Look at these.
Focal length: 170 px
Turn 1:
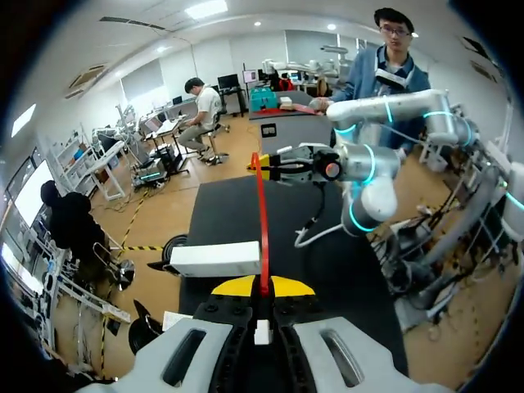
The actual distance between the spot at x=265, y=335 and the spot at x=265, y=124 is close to 1.74 metres.
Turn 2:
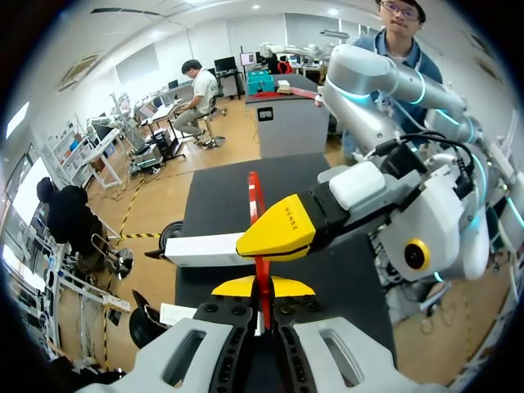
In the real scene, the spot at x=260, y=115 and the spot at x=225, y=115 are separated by 2.11 metres, point to point.
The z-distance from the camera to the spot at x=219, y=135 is 2.73 metres.
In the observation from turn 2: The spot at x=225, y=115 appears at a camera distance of 3.31 metres.
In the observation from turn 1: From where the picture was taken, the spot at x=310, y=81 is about 3.96 metres away.
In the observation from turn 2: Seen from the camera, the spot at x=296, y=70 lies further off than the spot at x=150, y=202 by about 1.67 metres.
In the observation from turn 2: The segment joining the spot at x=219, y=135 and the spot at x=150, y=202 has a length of 1.59 metres.
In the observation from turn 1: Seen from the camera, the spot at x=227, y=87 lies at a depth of 3.67 metres.
